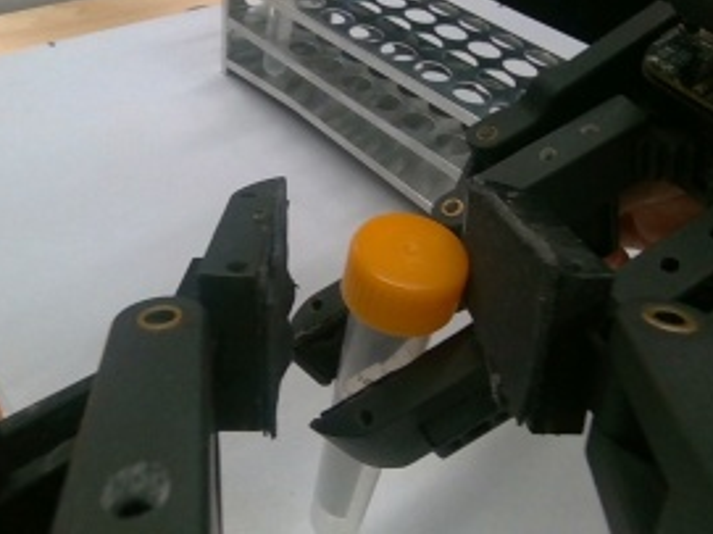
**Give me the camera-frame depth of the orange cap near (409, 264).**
4 in

